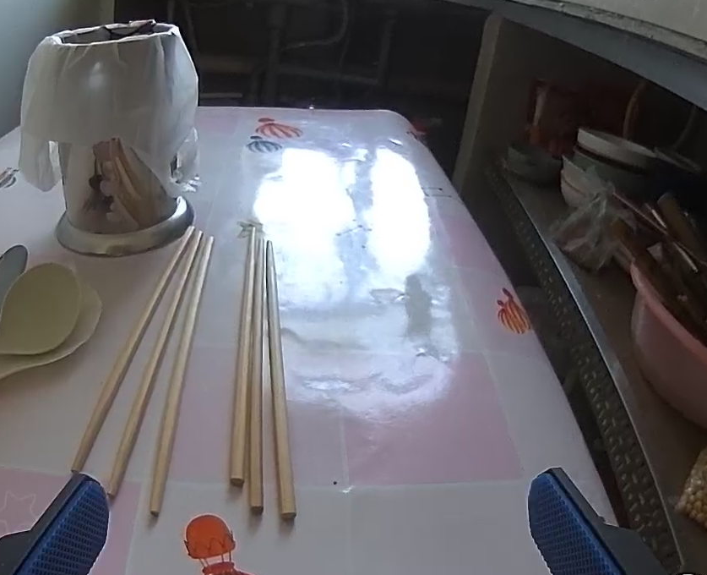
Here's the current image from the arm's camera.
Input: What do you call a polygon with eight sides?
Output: A polygon with eight sides is called an octagon.
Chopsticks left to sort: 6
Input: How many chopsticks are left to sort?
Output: There are 6 chopsticks left to sort.
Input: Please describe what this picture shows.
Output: A gripper reaches over a table with a shiny pink and white cover, where two groups of wooden chopsticks lie near some pale spoons and a container draped in a thin white bag, with a cluttered shelf to the right.
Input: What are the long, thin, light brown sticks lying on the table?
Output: They look like wooden chopsticks.
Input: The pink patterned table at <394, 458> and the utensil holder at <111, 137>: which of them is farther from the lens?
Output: The utensil holder
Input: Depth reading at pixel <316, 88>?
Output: 1583 mm
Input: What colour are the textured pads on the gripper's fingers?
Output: Dark blue
